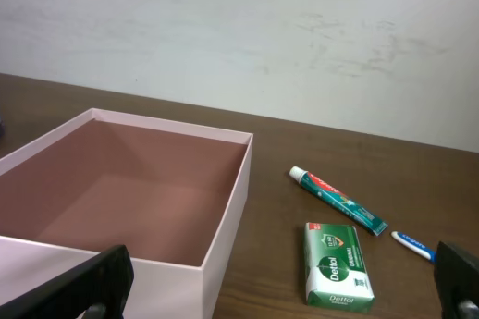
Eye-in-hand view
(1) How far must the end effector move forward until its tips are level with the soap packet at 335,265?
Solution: 13.6 cm
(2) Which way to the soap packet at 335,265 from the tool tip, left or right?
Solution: right
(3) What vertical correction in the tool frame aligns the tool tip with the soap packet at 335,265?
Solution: down: 14.0 cm
